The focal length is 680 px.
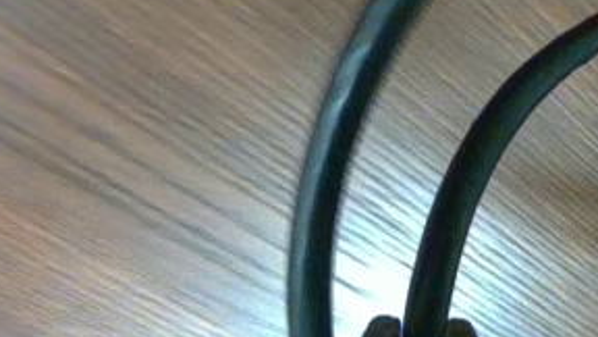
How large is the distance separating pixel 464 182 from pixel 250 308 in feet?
0.275

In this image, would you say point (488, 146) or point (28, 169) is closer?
point (488, 146)

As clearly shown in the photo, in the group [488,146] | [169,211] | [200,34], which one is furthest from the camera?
[169,211]

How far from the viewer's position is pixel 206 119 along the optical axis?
0.136 m

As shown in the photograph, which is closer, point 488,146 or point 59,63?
point 488,146

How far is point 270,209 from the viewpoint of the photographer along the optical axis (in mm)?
147

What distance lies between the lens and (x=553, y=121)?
13.0 cm

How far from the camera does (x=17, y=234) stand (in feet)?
0.510

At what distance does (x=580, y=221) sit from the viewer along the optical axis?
14.4cm

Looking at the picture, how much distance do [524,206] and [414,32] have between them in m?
0.048

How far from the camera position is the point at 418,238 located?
14.9 cm

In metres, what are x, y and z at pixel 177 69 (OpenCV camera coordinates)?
(-0.022, -0.018, 0.130)

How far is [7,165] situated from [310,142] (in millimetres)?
59

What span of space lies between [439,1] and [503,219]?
53mm

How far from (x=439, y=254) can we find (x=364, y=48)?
1.86 inches

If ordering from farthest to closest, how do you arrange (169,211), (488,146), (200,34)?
1. (169,211)
2. (200,34)
3. (488,146)

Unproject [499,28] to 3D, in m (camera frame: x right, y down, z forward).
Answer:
(0.037, -0.026, 0.120)

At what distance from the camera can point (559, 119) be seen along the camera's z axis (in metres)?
0.130

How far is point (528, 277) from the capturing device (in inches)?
6.07

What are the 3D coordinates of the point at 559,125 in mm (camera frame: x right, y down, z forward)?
(53, -8, 131)

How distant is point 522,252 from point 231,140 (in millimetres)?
69

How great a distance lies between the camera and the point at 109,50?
13.0cm
